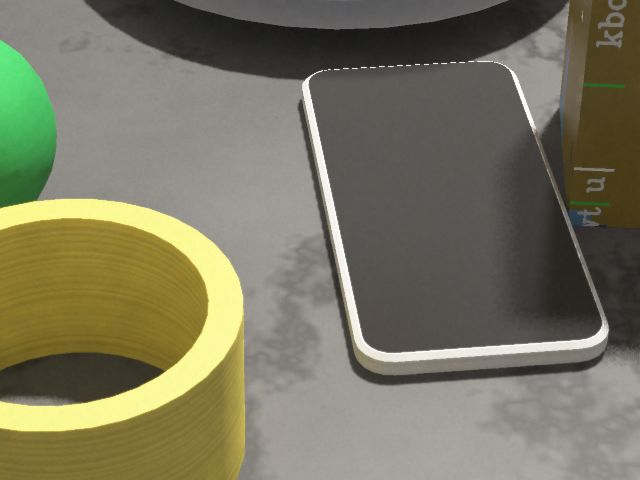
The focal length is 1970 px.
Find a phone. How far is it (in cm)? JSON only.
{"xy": [447, 221], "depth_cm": 60.3}
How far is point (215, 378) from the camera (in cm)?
49.0
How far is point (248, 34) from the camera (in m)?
0.704
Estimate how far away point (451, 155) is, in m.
0.631
